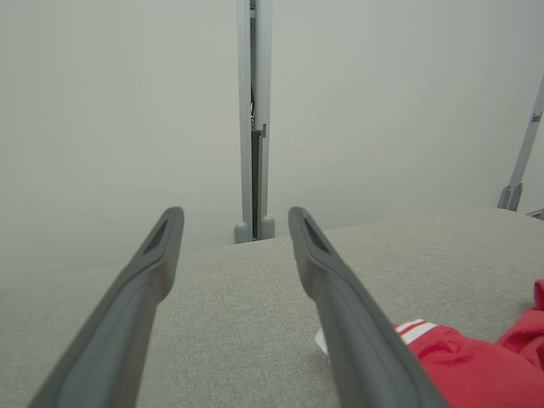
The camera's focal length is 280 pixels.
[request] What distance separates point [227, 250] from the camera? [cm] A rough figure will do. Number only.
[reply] 43
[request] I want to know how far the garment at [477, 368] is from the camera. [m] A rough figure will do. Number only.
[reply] 0.20
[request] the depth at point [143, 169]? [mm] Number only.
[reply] 611
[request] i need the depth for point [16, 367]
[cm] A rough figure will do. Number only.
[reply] 22
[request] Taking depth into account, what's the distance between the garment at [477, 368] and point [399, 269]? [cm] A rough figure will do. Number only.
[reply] 18
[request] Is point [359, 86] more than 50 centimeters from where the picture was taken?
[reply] yes
